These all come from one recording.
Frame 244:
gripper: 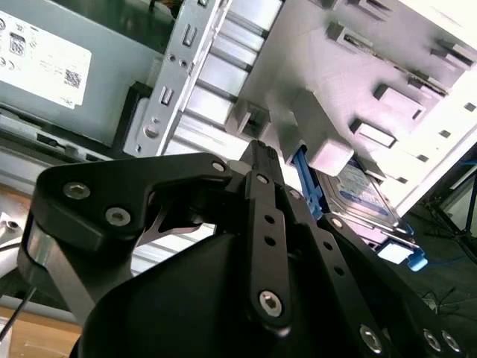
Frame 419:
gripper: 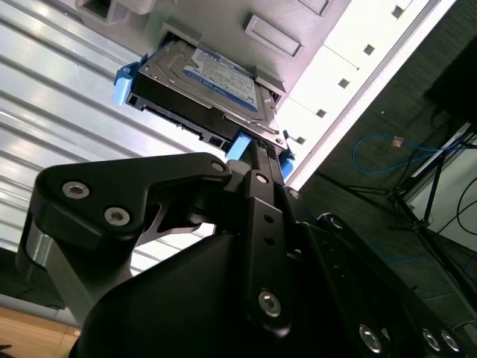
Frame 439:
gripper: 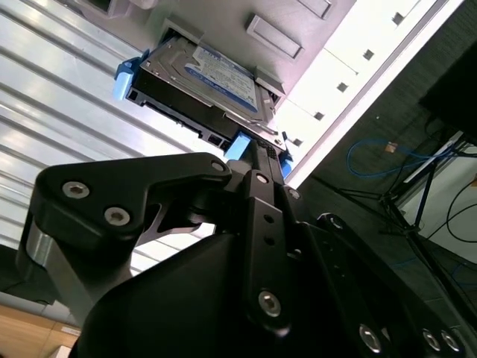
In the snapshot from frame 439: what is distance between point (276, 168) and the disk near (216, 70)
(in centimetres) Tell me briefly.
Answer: Around 12.8 cm.
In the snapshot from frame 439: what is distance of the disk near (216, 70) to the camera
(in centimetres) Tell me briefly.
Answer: Somewhere near 23.4 cm.
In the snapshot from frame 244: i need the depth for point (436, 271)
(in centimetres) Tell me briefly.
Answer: Roughly 168.6 cm.
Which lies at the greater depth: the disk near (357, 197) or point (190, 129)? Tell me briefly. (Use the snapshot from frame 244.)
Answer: Point (190, 129) lies farther out.
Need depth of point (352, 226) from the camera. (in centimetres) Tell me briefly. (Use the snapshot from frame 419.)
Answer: Close to 149.8 cm.
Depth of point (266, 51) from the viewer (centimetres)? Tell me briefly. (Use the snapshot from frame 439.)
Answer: Looks like 29.5 cm.
